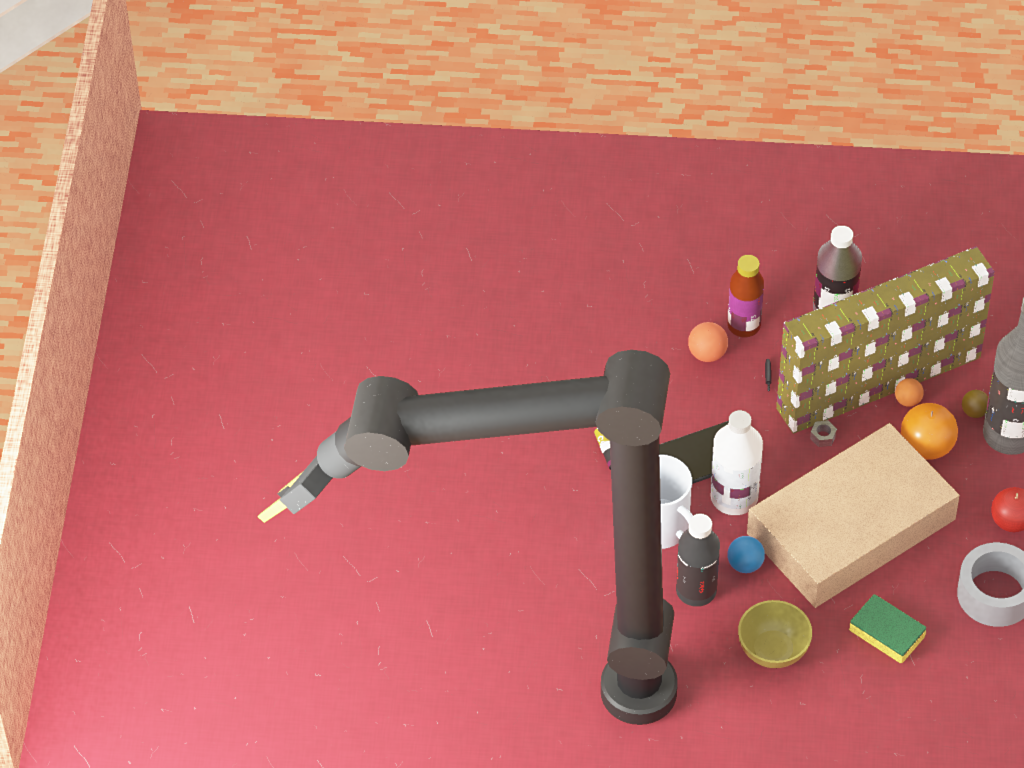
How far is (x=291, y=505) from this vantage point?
13.892 ft

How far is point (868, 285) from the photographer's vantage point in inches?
197.37

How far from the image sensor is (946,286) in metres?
4.757

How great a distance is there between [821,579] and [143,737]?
0.930m

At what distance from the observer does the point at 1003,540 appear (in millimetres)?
4747

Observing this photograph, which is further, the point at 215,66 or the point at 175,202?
the point at 215,66

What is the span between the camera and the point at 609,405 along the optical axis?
13.223ft

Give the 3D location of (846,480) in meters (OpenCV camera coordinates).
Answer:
(0.459, 0.132, 4.735)

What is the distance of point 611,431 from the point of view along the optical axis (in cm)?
406.3

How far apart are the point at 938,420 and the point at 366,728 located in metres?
0.905

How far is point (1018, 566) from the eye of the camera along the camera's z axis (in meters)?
4.683

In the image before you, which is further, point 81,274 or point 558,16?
point 558,16

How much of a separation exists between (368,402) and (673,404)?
2.906ft

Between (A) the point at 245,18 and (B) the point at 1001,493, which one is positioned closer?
(B) the point at 1001,493

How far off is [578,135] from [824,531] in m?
0.829

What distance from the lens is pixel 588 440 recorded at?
4.854 meters

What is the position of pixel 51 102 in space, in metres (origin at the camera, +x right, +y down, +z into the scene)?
(-0.829, -0.506, 6.211)

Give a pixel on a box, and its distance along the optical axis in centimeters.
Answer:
[852, 514], 470.1 centimeters
